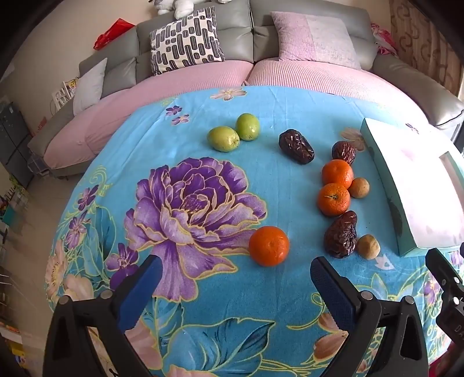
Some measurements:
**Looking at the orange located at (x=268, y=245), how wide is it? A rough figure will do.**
35 mm

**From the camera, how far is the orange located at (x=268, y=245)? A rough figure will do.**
141 mm

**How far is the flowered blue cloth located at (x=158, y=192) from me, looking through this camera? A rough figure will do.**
218 mm

